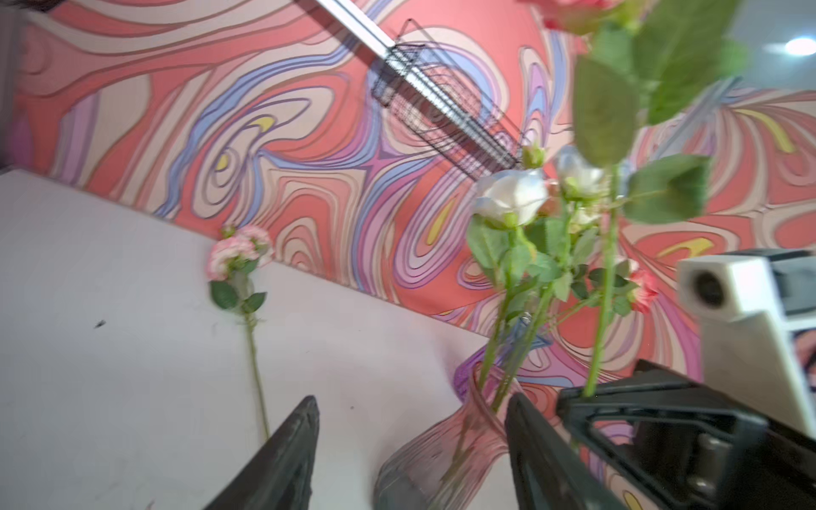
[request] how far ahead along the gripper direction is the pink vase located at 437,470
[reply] 125 mm in the pointing direction.
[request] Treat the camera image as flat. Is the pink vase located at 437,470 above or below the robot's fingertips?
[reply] In the camera image, the pink vase located at 437,470 is below the robot's fingertips.
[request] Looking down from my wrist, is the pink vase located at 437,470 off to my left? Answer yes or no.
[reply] No
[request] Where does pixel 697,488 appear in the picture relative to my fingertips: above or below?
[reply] Pixel 697,488 appears below the fingertips in the picture.
